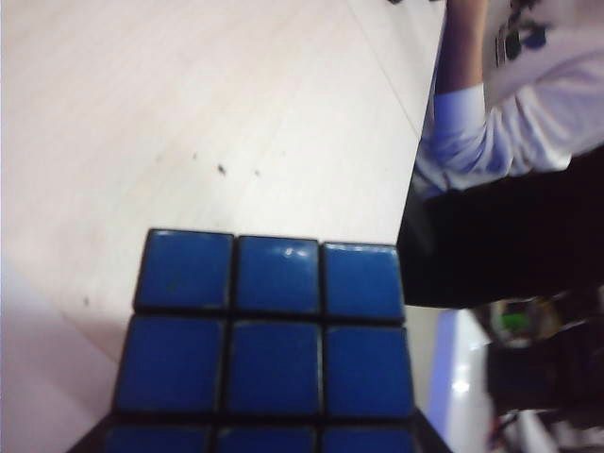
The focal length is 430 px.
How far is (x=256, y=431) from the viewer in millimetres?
76

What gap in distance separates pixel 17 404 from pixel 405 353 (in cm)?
10.3

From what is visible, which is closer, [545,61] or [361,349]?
[361,349]

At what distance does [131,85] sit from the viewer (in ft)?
0.539

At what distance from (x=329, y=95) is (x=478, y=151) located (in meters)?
0.469

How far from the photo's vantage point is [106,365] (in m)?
0.135

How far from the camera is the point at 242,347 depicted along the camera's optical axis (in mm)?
82

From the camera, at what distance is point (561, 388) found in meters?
0.391

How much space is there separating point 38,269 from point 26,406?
0.122ft

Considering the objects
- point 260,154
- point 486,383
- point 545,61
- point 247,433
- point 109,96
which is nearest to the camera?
point 247,433

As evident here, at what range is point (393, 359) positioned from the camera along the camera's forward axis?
8.6 cm

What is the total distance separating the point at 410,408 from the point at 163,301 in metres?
0.052

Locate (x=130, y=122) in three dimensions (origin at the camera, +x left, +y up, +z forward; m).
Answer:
(0.067, 0.039, 0.161)

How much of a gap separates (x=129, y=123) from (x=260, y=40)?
11.1cm

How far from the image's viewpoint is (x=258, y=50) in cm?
23.7

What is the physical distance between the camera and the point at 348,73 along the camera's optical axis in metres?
0.325

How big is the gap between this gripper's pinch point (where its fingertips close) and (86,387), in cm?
6.8

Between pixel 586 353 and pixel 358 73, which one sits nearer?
pixel 358 73

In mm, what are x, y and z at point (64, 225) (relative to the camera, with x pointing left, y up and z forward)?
(76, 1, 133)

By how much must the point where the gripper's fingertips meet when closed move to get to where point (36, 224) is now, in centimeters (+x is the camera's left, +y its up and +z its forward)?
(7.1, 3.9, 3.2)

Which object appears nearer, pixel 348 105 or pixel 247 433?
pixel 247 433

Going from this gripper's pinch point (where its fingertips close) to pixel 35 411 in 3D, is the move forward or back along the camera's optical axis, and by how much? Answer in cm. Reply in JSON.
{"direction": "forward", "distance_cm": 2.2}

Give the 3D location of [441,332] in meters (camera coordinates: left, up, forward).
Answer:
(-0.123, -0.098, 0.402)

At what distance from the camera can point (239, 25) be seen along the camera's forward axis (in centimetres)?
22.8

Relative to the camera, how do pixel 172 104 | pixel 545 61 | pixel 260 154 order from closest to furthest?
pixel 172 104, pixel 260 154, pixel 545 61

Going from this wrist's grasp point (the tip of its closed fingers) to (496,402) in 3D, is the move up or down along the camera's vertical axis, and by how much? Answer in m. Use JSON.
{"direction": "down", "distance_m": 0.137}

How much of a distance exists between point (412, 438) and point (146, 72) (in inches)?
6.31
